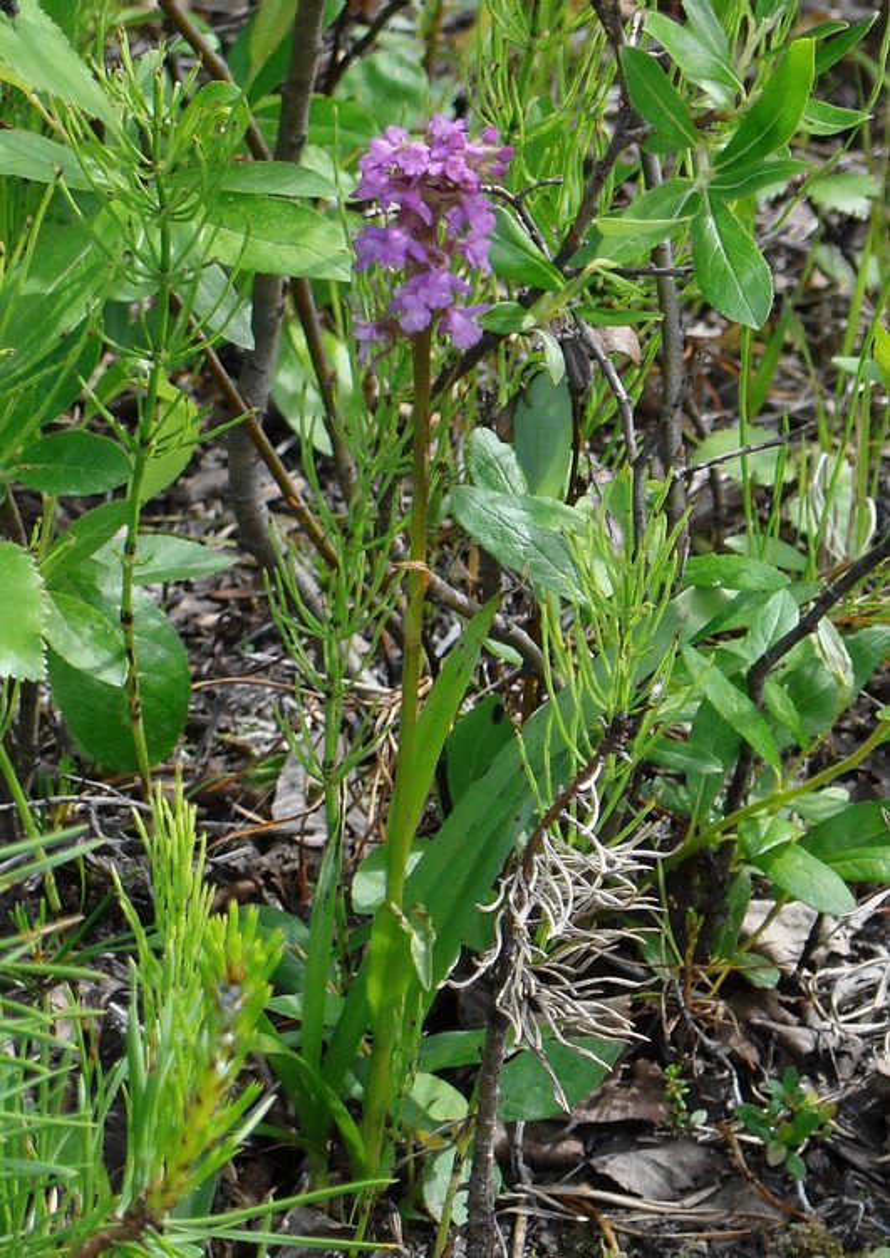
[request] Need the bigger of the gymnadenia conopsea plant at pixel 414,307 and the broad green leaf at pixel 485,841.
[reply] the gymnadenia conopsea plant
[request] How long does the green stem at pixel 398,821 measure from end to end?
[reply] approx. 19 centimetres
[request] Verify: width of the brown dry leaf at pixel 659,1169 > 3 centimetres? Yes or no?
[reply] no
[request] What's the camera's distance to the broad green leaf at pixel 485,841?
[reply] approx. 48 centimetres
